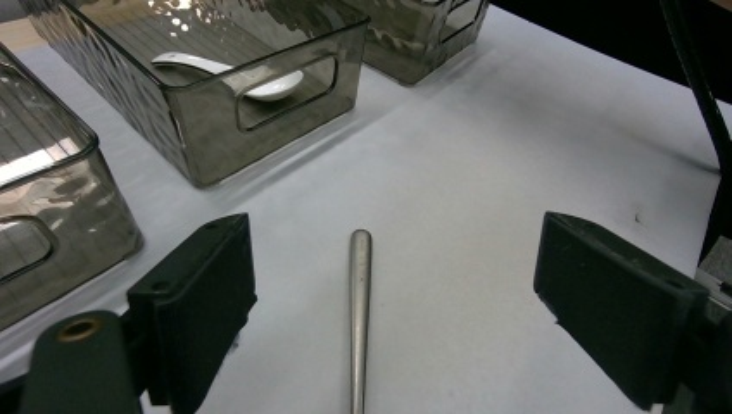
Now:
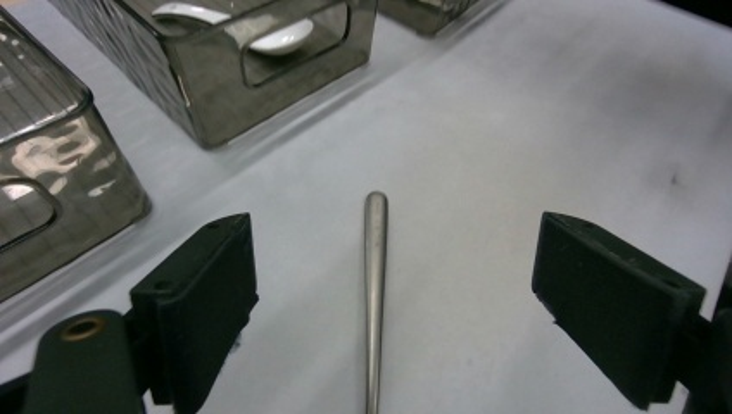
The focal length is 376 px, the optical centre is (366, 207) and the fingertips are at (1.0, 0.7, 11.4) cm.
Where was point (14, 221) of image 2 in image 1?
[9, 257]
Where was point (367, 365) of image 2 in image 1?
[352, 399]
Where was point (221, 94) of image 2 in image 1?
[216, 137]
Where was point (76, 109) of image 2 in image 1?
[82, 152]
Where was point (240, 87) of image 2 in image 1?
[234, 130]
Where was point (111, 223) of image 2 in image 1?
[103, 259]
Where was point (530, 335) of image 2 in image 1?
[509, 368]
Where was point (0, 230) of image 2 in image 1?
out of view
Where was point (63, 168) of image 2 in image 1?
[63, 206]
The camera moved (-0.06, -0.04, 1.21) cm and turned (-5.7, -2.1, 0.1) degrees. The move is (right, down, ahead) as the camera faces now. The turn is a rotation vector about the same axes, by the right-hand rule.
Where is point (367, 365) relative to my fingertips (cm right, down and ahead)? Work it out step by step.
Match in image 1: (352, 399)
Lens distortion: small
With the camera's turn undone = (352, 399) rotated by (5.7, 2.1, -0.1) degrees = (366, 354)
Parallax in y = 354 - 365 = -11 px
Pixels from centre = 354 - 207 = 147 px
Depth = (focal length · move down - pixels from centre · move ahead) / parallax = (376 · (-0.04) - 147 · 1.21) / (-11) = (-15.04 - 177.87) / (-11) = -192.91 / (-11) = 17.5 cm
Right of the camera = (x - centre x) · depth / focal length = (367 - 366) · 17.5 / 376 = 0.0 cm
Down from the camera = (y - centre y) · depth / focal length = (365 - 207) · 17.5 / 376 = 7.4 cm
From the fingertips = (right, down, depth) - fingertips = (0.0, 7.4, 17.5) - (1.0, 0.7, 11.4) = (-1.0, 6.7, 6.1) cm
Between the fingers? no
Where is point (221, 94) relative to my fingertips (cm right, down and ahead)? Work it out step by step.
Match in image 1: (216, 137)
Lens distortion: small
With the camera's turn undone = (216, 137) rotated by (5.7, 2.1, -0.1) degrees = (228, 99)
Parallax in x = 228 - 221 = 7 px, too small to triangulate
Depth ≈ 20.6 cm
Right of the camera = (x - centre x) · depth / focal length = (221 - 366) · 20.6 / 376 = -7.9 cm
Down from the camera = (y - centre y) · depth / focal length = (94 - 207) · 20.6 / 376 = -6.2 cm
From the fingertips = (right, down, depth) - fingertips = (-7.9, -6.2, 20.6) - (1.0, 0.7, 11.4) = (-8.9, -6.9, 9.2) cm
Between the fingers? no
